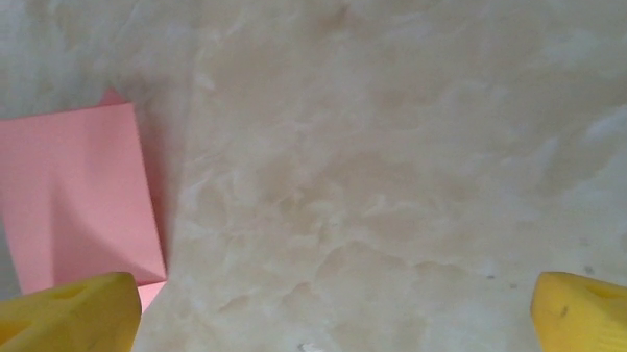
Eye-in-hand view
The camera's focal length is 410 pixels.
Question: Report fingertip-to-paper at 75,199 range. Report lengths in millimeters. Format: JSON
Answer: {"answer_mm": 197}

